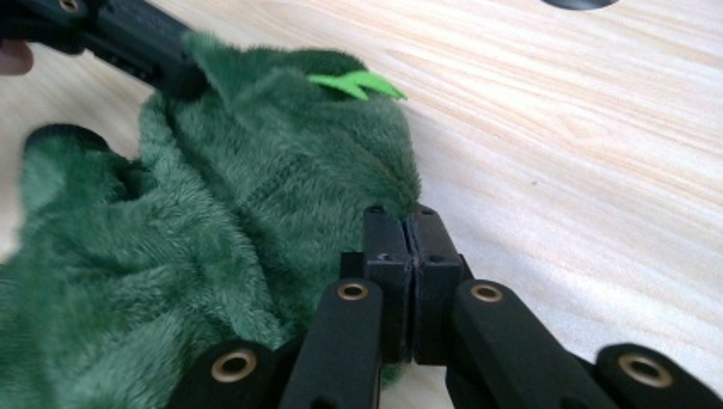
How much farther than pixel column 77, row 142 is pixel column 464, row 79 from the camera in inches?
2.3
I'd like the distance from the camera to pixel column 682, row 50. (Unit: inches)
6.5
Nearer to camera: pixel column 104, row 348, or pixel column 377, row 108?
pixel column 104, row 348
